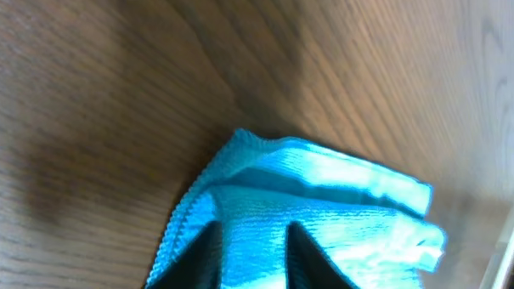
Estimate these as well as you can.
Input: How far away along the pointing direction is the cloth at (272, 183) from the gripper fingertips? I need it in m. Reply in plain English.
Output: Ignoring sideways offset, the cloth at (272, 183) is ahead of the fingertips along the approach axis by 0.049m.
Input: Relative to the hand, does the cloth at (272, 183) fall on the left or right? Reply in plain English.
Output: To bring the tool in line with the cloth at (272, 183), nudge it right.
